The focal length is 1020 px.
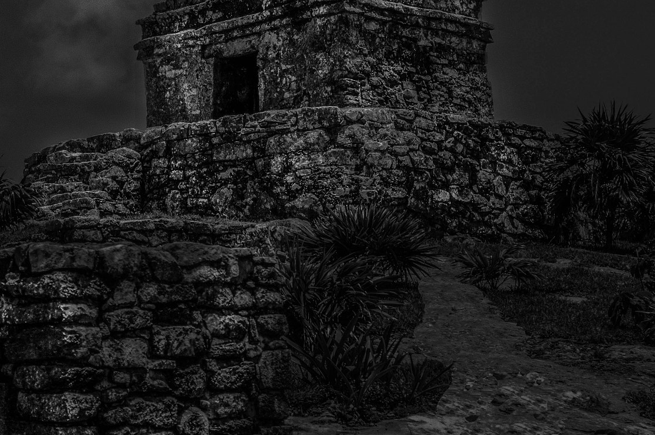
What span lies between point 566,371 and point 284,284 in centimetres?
308

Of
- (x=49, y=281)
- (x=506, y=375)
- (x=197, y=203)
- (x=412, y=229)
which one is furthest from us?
(x=197, y=203)

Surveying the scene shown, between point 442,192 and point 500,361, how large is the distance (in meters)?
6.13

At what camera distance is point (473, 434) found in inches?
351

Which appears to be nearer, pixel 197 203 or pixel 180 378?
pixel 180 378

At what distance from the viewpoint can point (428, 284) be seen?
14.0 meters

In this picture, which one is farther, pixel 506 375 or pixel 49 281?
pixel 506 375

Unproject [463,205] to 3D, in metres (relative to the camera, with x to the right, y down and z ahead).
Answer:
(2.23, -0.20, 17.21)

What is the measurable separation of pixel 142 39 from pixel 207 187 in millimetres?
4344

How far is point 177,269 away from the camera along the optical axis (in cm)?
713

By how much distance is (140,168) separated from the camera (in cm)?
1781

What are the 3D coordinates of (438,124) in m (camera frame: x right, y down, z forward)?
(1.83, -1.55, 17.19)

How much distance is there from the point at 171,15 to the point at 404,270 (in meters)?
8.58

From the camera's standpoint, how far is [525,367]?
10.9m

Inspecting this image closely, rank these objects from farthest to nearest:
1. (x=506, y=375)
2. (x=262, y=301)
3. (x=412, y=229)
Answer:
(x=412, y=229) > (x=506, y=375) > (x=262, y=301)

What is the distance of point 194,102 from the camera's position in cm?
1905

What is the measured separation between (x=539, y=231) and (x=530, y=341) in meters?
6.59

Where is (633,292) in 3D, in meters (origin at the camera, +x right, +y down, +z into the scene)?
(4.07, 0.99, 14.10)

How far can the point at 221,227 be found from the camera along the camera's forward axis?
43.6 ft

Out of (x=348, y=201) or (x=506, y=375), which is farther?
(x=348, y=201)

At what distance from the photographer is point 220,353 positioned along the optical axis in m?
7.33

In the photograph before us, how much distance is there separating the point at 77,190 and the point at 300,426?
32.3ft

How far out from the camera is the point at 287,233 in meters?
13.9
